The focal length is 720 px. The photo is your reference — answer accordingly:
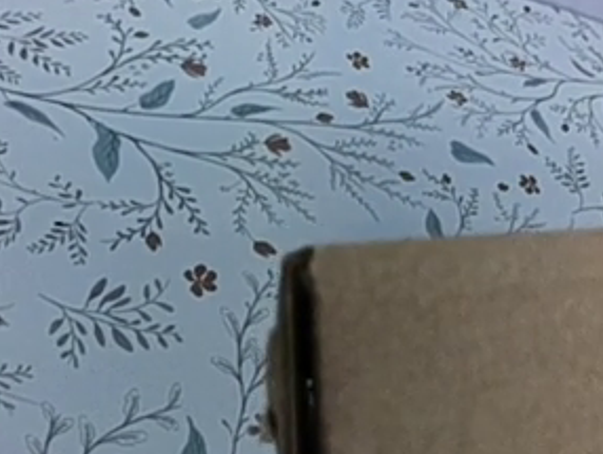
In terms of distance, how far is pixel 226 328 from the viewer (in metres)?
0.336

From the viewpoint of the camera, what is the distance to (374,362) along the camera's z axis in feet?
0.210

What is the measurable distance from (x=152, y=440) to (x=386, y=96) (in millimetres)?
278

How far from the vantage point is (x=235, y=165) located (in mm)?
396

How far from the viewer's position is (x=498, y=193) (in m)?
0.447

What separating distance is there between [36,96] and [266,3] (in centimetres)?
18.5

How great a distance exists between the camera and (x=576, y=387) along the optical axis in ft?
0.203

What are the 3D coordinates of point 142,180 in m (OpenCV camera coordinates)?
(-0.084, -0.025, 0.372)

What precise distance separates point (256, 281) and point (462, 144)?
18.7 centimetres

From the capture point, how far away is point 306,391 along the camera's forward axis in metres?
0.063

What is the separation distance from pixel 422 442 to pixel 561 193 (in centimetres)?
44.3

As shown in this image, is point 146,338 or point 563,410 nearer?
point 563,410

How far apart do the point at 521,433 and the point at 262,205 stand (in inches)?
12.95

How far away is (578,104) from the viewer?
540mm

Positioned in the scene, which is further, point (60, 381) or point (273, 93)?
point (273, 93)

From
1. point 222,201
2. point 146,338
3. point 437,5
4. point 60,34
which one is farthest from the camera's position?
point 437,5

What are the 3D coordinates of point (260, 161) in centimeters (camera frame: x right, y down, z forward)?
(-2.3, -3.7, 40.3)

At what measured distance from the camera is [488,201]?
0.440 meters

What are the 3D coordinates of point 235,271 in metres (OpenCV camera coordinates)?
(-0.033, 0.022, 0.356)

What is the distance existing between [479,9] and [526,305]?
0.559 metres

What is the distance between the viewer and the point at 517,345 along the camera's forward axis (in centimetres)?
6.4

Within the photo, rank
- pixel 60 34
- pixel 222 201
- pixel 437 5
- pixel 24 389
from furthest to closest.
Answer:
pixel 437 5 → pixel 60 34 → pixel 222 201 → pixel 24 389
